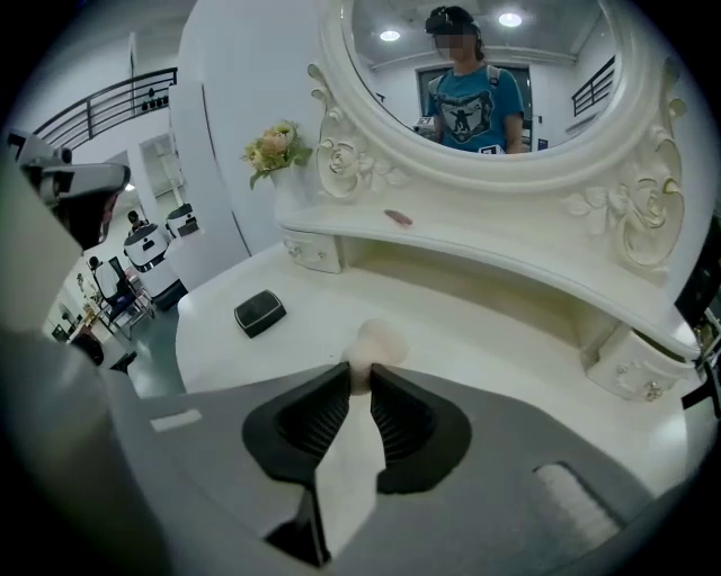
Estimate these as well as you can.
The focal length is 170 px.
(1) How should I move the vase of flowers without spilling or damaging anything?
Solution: Grip the vase gently and keep it upright.
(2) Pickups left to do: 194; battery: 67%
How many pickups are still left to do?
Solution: 194 pickups
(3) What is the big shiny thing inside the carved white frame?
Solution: It is a mirror.
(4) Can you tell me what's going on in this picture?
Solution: A black-jawed gripper holds a pale, rounded object over a white dressing table, with a person in a blue T-shirt reflected in its mirror.
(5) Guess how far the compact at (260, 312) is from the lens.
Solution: Approximately 218 mm
